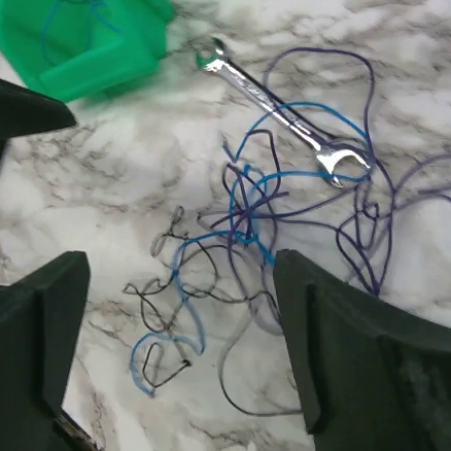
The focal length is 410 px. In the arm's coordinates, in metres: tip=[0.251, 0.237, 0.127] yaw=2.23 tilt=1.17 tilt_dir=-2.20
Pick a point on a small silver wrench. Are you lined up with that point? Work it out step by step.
Small silver wrench: pixel (216, 62)
Where the gripper would land, going straight down: (291, 270)
Gap right in the image ≈ -0.040 m
Gap up in the image ≈ 0.146 m
Image right, in the arm's axes = (cos(yaw), sin(yaw)) = (cos(2.23), sin(2.23)) = (-0.612, 0.790)
Image up, in the arm's axes = (-sin(yaw), cos(yaw)) = (-0.790, -0.612)
Move = gap right × image right + gap up × image up = -0.040 × (-0.612, 0.790) + 0.146 × (-0.790, -0.612) = (-0.091, -0.121) m
New position = tip + move = (0.251, 0.237) + (-0.091, -0.121) = (0.160, 0.116) m
Length of the move = √((-0.091)² + (-0.121)²) = 0.151 m
Lined up (within 0.02 m)? 0.151 ≥ 0.02, so no
